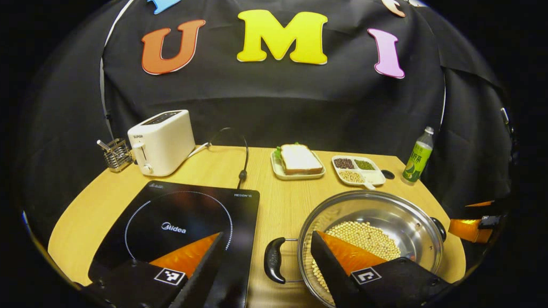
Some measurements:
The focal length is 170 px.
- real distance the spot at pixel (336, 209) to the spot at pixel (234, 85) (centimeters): 57.2
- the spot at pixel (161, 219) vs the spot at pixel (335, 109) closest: spot at pixel (161, 219)
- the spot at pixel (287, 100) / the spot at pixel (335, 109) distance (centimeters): 19.7
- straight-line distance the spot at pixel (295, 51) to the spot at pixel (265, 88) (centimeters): 20.8
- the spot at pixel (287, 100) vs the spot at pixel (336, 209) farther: spot at pixel (287, 100)
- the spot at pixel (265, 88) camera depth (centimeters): 59.2
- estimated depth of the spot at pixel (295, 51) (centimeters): 53.1
